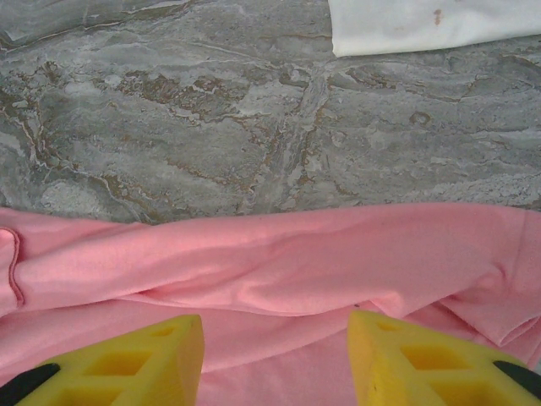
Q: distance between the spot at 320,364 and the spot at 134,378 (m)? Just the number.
0.167
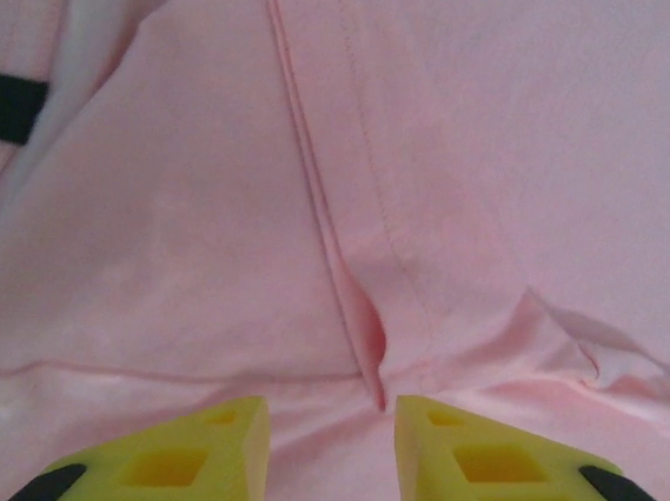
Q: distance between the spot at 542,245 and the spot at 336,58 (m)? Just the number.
0.100
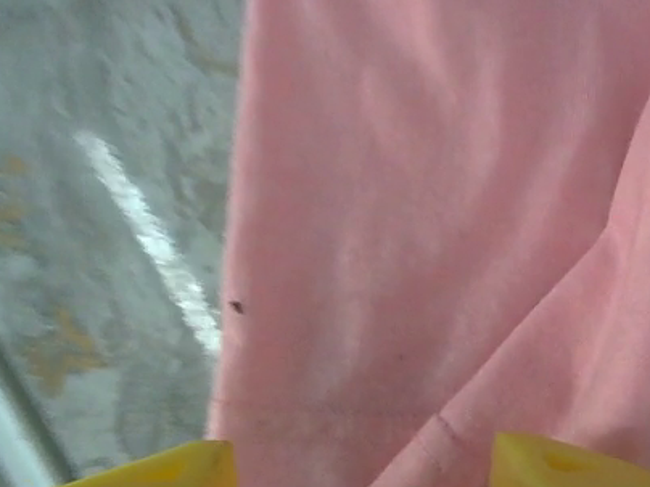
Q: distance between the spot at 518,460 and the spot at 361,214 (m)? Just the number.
0.063
